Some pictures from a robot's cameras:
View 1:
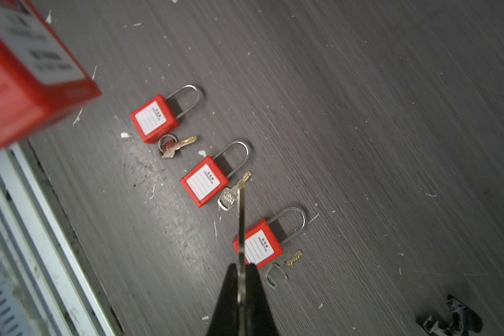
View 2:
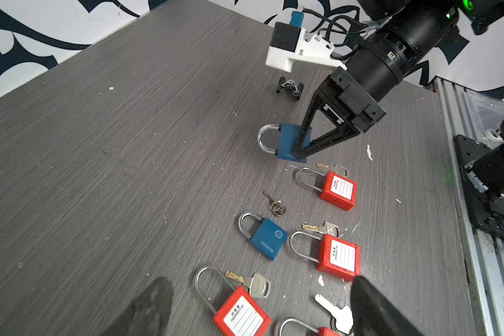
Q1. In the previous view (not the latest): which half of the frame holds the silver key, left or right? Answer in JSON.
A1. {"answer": "left"}

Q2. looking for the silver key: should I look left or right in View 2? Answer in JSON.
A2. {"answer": "right"}

